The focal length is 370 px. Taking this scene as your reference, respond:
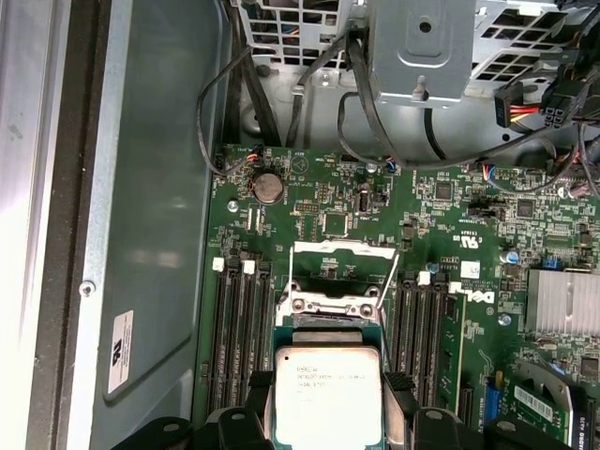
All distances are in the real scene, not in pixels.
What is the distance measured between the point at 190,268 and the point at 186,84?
111mm

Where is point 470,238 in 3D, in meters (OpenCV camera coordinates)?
(0.119, 0.006, 0.258)

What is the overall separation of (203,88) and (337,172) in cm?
10.4

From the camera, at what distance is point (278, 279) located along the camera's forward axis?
0.259 m

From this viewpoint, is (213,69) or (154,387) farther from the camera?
(213,69)

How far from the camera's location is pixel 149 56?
0.152 meters

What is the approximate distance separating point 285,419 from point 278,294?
12.3 cm

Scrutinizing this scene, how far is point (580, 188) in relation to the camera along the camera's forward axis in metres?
0.250

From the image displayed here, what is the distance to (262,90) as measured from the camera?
0.888ft

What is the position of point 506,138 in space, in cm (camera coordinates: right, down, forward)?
(15.4, -6.8, 27.4)

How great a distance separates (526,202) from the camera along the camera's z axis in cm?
25.7

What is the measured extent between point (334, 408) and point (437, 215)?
6.53 inches

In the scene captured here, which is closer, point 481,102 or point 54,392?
point 54,392

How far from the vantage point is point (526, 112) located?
220 millimetres

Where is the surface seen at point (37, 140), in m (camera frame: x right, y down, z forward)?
(-0.205, -0.070, 0.285)

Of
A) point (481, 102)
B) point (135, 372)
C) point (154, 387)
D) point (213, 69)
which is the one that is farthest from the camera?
point (481, 102)

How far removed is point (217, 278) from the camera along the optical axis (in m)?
0.256

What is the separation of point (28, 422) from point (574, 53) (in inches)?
10.42

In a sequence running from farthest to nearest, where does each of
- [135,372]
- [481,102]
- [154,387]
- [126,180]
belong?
[481,102]
[154,387]
[135,372]
[126,180]

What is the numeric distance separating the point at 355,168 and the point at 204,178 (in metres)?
0.105

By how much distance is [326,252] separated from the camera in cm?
25.7

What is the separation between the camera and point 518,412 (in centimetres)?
22.2
